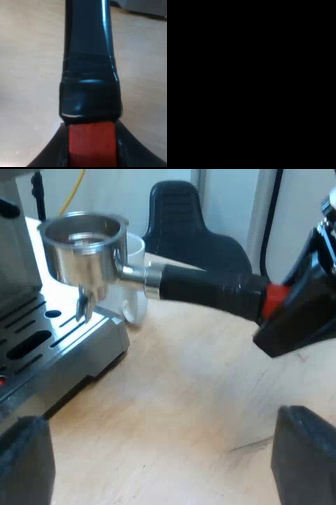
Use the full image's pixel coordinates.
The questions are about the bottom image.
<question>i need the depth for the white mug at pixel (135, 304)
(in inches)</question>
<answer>20.7 in.</answer>
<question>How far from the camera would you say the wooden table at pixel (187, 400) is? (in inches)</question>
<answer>About 18.0 in.</answer>
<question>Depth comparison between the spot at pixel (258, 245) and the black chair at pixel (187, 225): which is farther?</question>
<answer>The spot at pixel (258, 245) is the farther one.</answer>
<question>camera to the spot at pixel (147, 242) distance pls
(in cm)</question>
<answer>Looks like 114.5 cm.</answer>
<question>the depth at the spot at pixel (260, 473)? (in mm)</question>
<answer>386 mm or so.</answer>
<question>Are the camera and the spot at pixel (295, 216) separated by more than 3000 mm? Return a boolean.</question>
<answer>false</answer>
